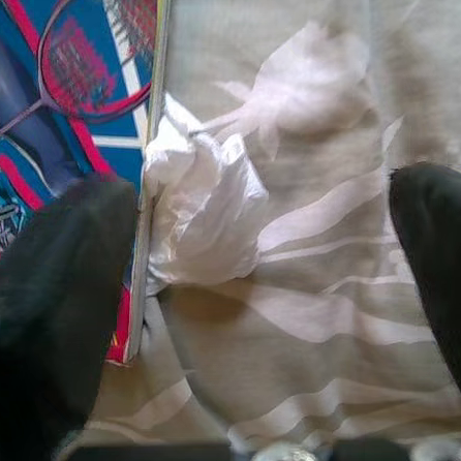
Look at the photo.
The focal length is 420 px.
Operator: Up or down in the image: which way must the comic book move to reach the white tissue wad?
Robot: down
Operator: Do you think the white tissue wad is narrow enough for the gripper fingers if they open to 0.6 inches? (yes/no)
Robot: no
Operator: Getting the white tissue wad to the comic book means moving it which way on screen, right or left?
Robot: left
